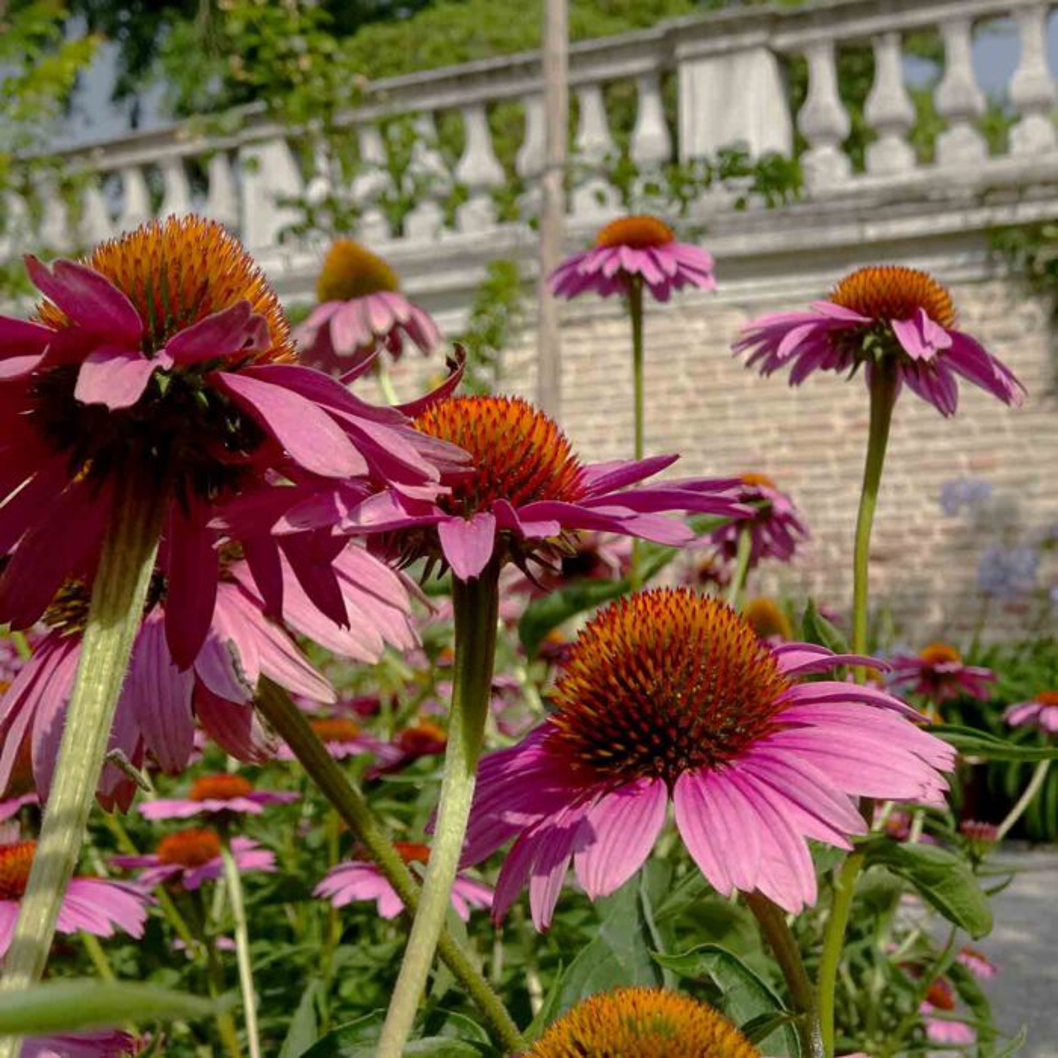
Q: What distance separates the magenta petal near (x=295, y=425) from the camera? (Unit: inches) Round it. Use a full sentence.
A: The depth of the magenta petal near (x=295, y=425) is 13 in.
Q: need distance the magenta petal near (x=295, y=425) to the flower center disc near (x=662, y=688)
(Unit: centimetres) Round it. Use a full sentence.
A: A string stretched from the magenta petal near (x=295, y=425) to the flower center disc near (x=662, y=688) would measure 11 cm.
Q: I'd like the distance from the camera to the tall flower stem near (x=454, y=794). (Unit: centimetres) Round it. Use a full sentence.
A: Relative to the camera, the tall flower stem near (x=454, y=794) sits at a depth of 34 cm.
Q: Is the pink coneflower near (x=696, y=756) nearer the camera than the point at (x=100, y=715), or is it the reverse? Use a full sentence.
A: Between the point at (x=100, y=715) and the pink coneflower near (x=696, y=756), the nearer to the camera turns out to be the point at (x=100, y=715).
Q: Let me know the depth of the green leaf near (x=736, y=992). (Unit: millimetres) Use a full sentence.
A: The green leaf near (x=736, y=992) lies at roughly 408 mm from the camera.
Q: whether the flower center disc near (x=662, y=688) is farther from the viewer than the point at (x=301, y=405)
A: yes
